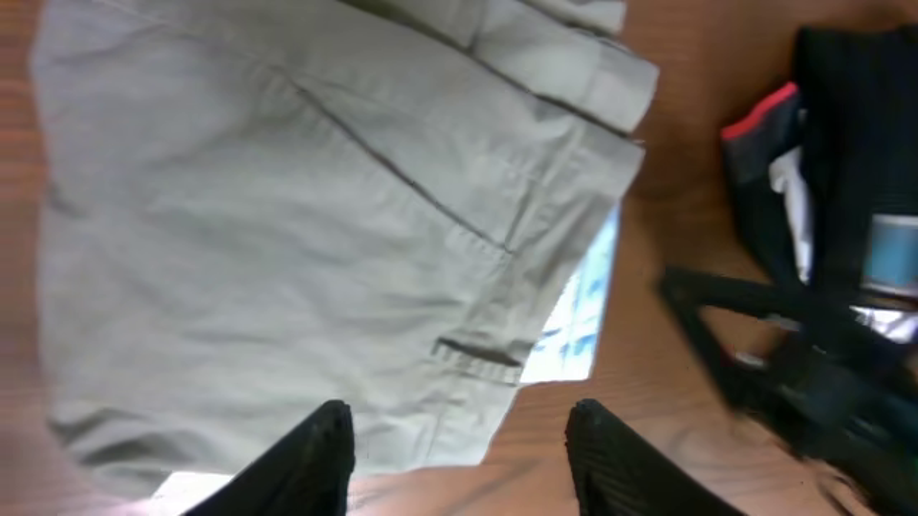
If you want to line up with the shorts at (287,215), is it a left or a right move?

left

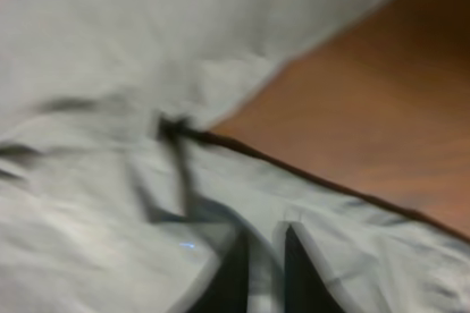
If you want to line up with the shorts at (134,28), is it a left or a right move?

left

